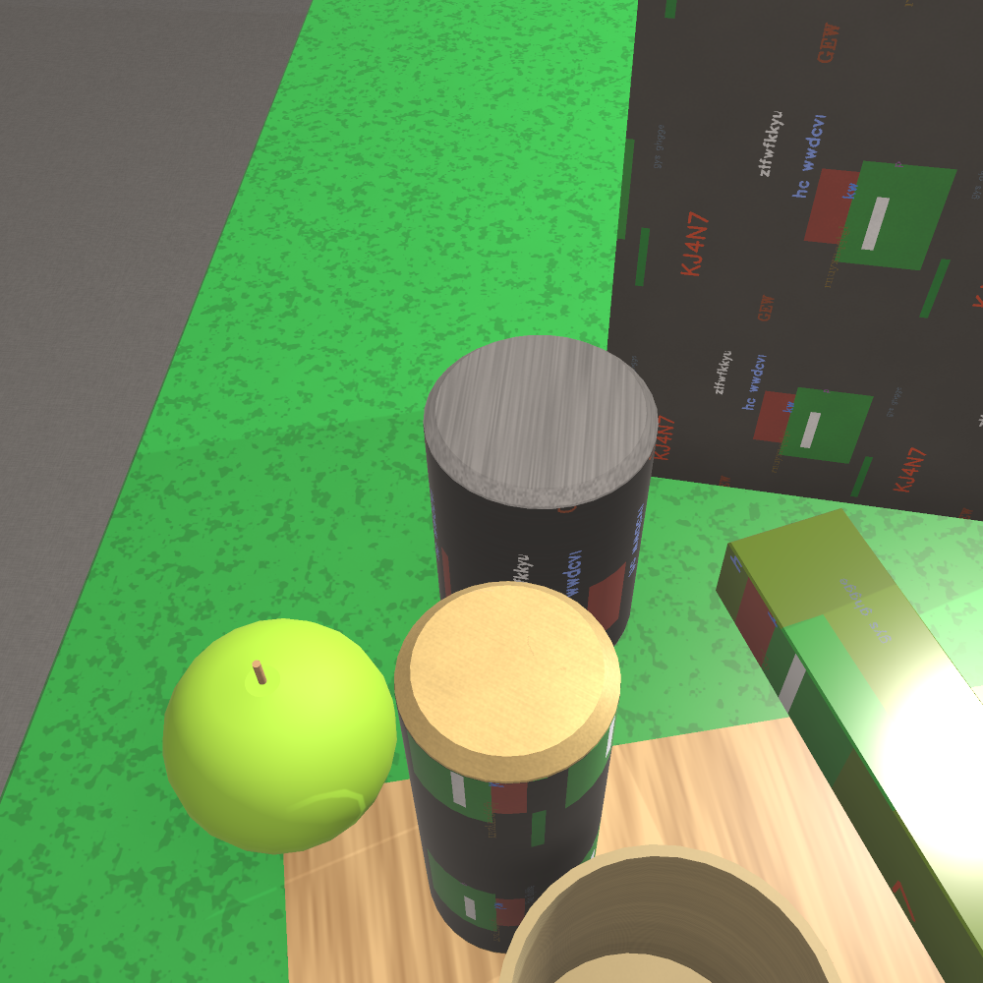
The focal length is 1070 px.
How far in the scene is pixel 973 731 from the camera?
34.4 cm

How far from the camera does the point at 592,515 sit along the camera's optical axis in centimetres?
32.2

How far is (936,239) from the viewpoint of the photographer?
1.127ft

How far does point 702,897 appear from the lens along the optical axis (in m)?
0.283

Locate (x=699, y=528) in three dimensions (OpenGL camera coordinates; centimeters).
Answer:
(8.6, -1.5, -44.1)

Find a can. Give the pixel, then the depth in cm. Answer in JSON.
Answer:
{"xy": [542, 471], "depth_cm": 31.8}

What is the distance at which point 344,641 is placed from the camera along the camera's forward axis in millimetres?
343

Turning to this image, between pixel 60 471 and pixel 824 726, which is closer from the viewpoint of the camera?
pixel 824 726

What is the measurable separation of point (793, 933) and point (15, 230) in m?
1.824

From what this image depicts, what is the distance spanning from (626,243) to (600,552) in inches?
4.29

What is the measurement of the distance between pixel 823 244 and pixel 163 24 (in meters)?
2.197

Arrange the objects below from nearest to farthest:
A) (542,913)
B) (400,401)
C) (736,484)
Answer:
1. (542,913)
2. (736,484)
3. (400,401)

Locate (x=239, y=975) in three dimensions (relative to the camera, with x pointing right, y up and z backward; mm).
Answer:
(-79, -151, -334)

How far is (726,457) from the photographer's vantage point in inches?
17.32

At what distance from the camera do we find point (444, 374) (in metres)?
0.348

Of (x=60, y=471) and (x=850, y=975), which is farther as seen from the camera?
(x=60, y=471)

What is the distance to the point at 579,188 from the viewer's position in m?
0.592

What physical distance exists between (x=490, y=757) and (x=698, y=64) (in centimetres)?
20.9
